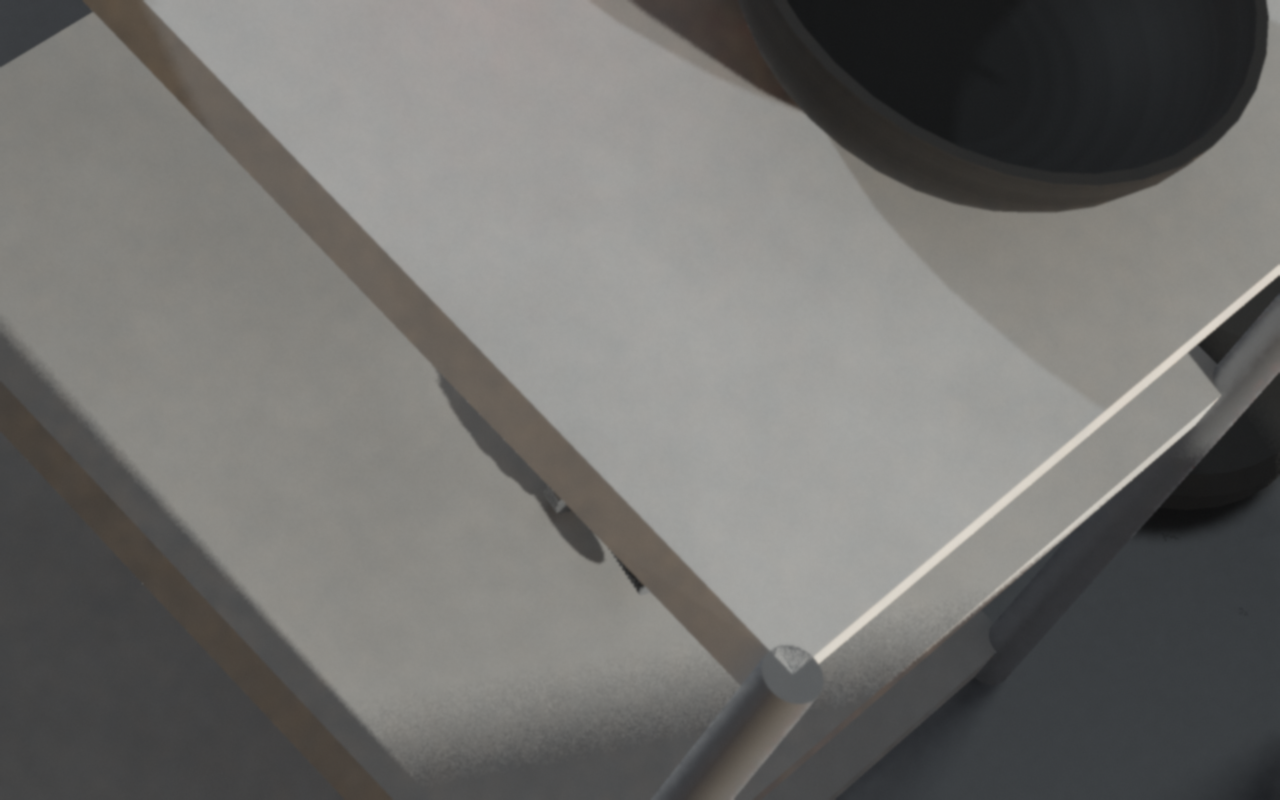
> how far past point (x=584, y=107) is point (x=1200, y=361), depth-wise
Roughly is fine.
9 inches
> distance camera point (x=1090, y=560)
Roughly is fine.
49 inches
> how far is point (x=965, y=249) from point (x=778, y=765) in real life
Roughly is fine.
6 inches
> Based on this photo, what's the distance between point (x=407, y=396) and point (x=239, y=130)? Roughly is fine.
6 inches
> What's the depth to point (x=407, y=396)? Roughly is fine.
43 inches
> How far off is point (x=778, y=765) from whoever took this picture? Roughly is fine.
42 inches
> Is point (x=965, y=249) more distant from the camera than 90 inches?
no
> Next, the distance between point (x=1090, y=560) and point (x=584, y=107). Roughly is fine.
13 inches
